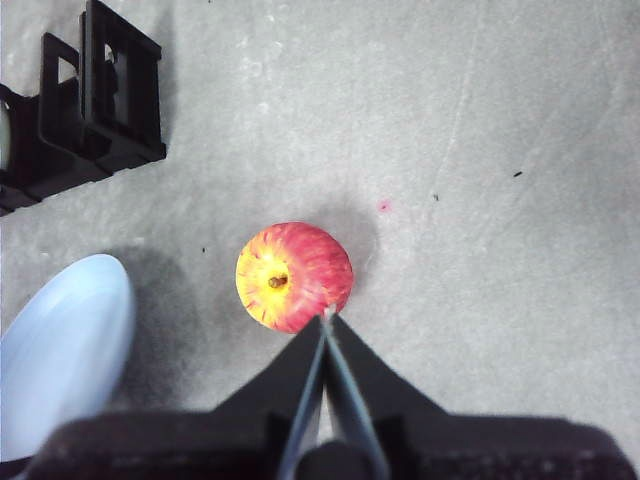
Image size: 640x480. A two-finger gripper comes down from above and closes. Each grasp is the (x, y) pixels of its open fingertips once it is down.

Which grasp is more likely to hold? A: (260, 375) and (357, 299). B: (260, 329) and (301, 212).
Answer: B

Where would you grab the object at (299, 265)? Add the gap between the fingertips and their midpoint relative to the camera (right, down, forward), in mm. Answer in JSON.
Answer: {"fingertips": [[282, 344], [314, 214]], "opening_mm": 90, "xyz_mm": [-20, 27, 304]}

